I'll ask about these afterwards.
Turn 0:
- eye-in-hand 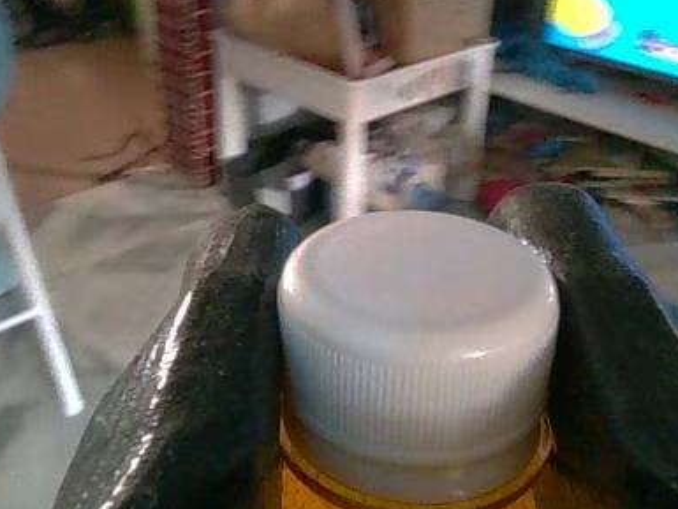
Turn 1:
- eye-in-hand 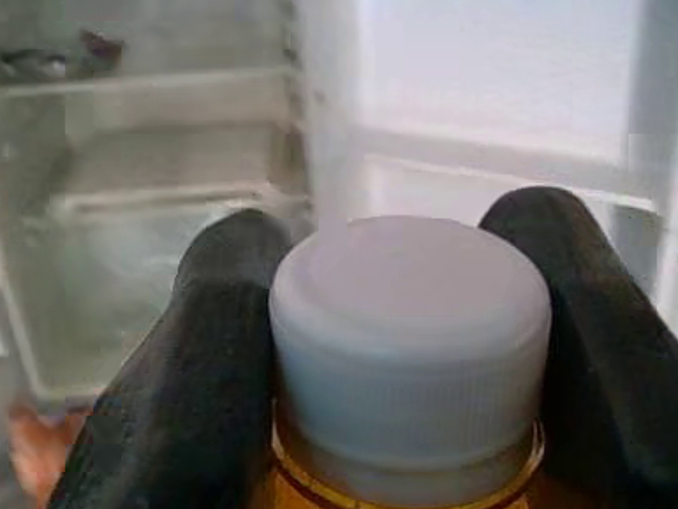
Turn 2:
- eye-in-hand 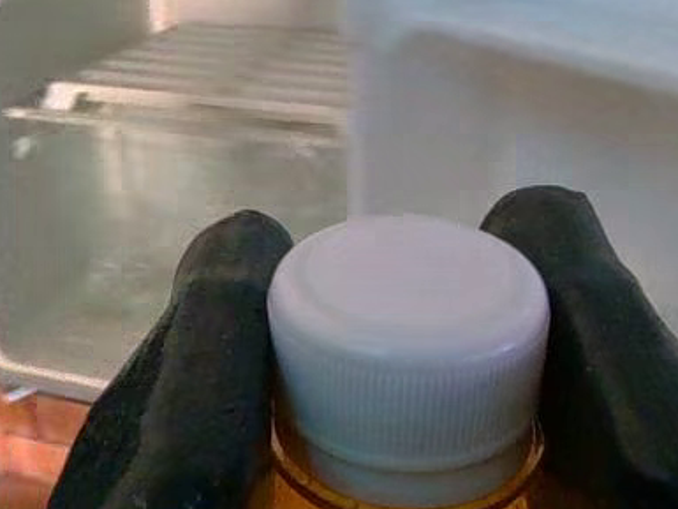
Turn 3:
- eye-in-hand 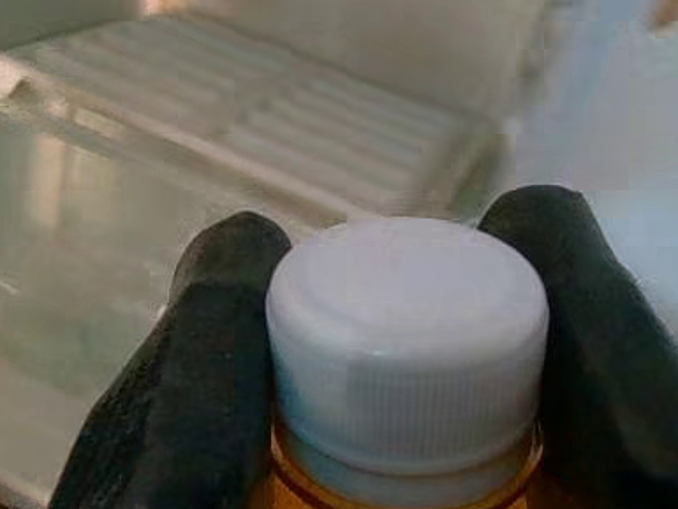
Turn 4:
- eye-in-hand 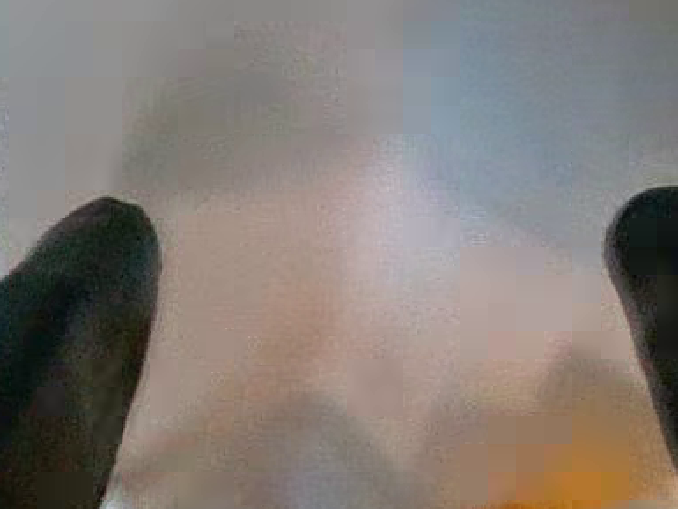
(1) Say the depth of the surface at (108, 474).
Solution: 3.3 in
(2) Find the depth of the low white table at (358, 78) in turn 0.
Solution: 51.9 in
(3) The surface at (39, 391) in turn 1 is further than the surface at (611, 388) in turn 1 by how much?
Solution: 34.9 in
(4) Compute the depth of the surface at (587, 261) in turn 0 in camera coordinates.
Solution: 3.0 in
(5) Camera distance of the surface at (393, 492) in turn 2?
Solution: 2.7 in
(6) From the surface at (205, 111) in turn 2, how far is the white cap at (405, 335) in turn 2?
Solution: 20.3 in
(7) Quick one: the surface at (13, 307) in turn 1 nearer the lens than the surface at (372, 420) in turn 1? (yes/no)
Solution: No
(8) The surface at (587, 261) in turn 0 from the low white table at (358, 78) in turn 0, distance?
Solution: 50.6 in
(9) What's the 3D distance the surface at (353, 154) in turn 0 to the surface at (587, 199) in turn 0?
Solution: 51.4 in
